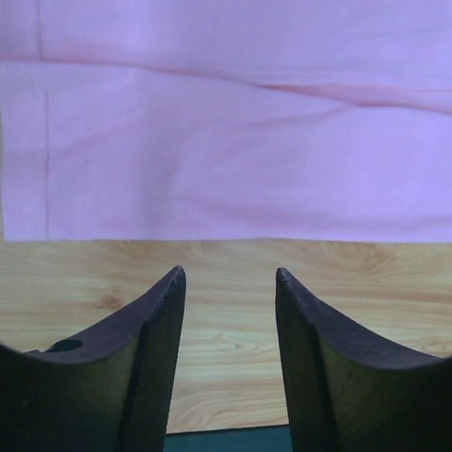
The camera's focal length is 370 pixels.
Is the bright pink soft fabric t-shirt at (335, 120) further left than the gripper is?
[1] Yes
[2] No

2

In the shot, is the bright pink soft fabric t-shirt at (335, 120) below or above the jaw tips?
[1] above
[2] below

1

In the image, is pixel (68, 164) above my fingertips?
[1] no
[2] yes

2

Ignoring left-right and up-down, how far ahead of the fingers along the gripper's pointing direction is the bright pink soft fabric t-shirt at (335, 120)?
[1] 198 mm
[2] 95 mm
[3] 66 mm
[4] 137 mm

4

